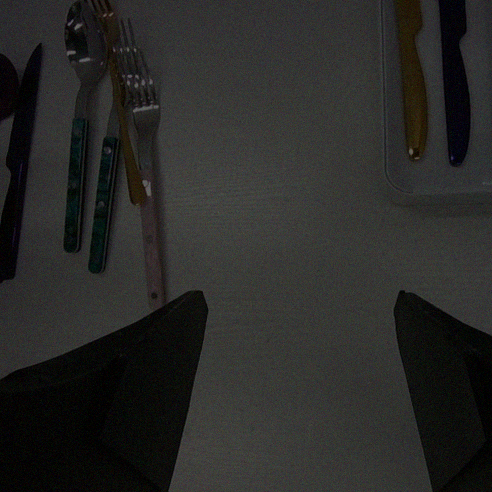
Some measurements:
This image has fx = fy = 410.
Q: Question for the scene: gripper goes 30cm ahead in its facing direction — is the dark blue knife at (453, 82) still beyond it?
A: No
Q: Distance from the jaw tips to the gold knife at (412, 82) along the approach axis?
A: Roughly 20.4cm ahead of the tips.
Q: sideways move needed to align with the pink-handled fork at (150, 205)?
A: Best guess: 12.1cm left.
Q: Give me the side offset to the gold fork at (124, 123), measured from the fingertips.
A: About 14.7cm left, I think.
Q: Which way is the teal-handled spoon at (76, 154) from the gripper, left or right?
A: I'd say left.
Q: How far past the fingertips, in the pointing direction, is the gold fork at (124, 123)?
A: 21.5cm from the fingertips.
